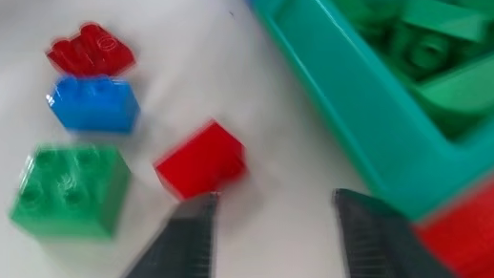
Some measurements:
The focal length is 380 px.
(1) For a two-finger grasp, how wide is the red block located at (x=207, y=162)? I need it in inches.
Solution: 1.4
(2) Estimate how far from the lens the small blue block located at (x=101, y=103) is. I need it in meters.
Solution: 0.172
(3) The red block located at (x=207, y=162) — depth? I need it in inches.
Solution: 6.2
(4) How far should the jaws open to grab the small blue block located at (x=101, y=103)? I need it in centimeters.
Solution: 2.5
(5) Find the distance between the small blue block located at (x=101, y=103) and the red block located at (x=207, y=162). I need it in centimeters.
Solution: 5.9
